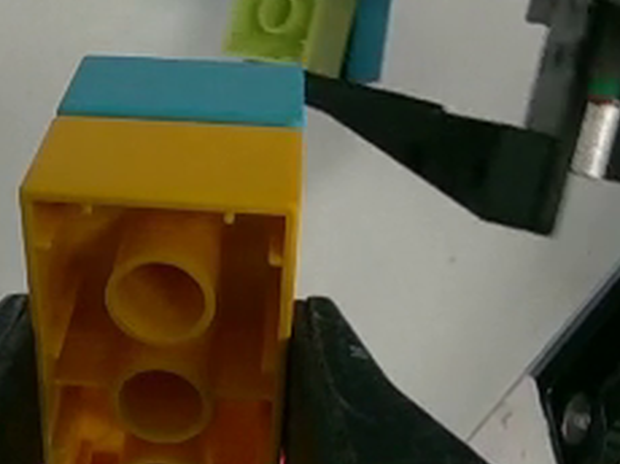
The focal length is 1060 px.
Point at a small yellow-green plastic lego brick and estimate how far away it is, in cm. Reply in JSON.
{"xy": [292, 12], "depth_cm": 30.8}
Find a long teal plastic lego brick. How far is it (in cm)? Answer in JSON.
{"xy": [111, 84], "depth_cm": 13.7}
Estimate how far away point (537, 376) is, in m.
0.551
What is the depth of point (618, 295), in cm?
58.5
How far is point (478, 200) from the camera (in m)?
0.242
